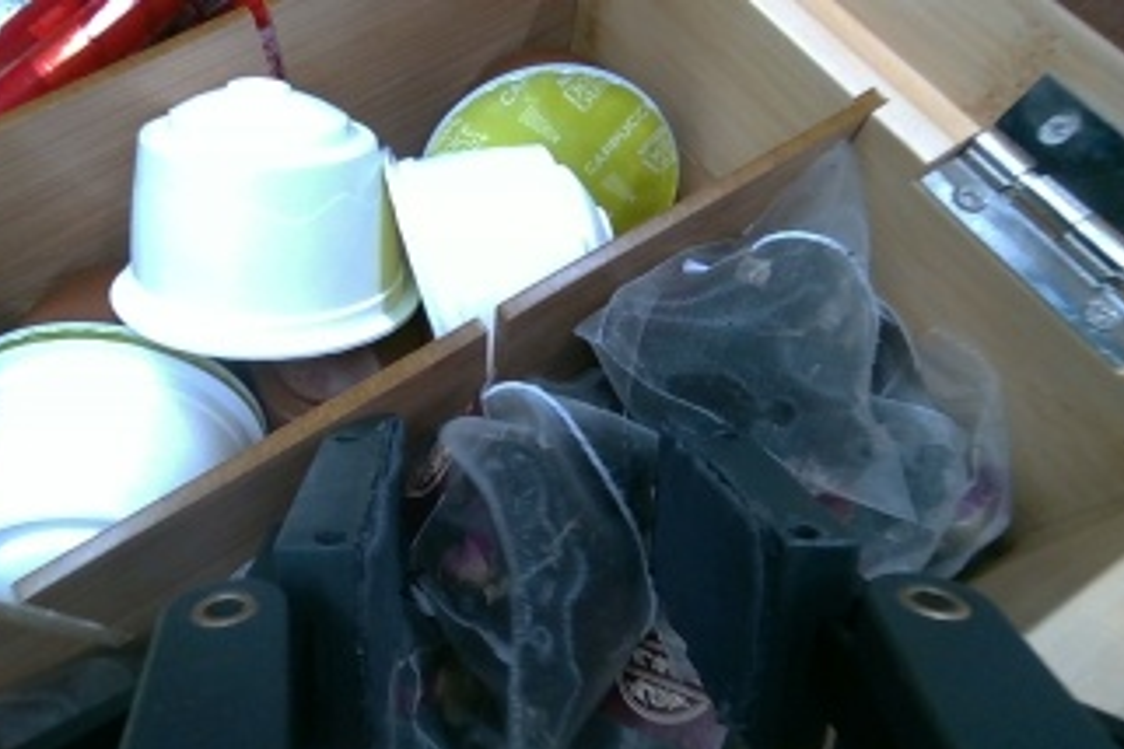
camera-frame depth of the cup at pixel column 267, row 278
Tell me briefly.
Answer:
Close to 11.4 centimeters.
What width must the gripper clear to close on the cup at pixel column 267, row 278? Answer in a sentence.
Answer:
I'd estimate 4.0 centimeters.
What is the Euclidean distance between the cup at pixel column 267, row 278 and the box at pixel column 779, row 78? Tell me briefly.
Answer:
About 8.9 centimeters, straight-line.
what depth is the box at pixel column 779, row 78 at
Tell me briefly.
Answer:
About 12.5 centimeters from the camera.
